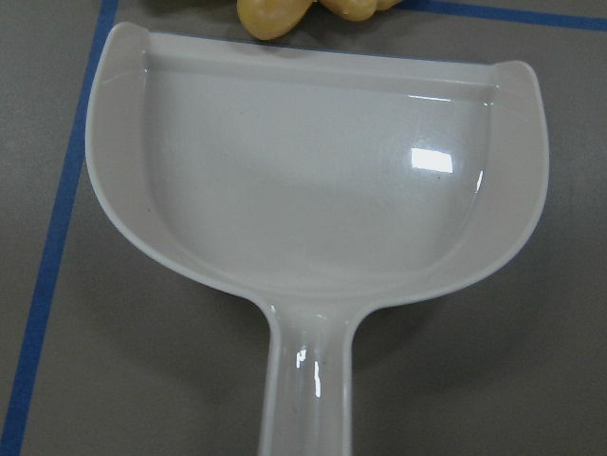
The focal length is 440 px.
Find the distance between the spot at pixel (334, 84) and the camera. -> 26.4 centimeters.
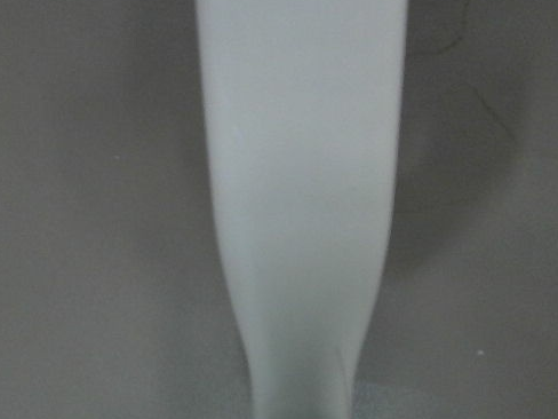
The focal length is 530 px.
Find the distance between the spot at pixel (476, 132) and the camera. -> 15.9 centimeters.
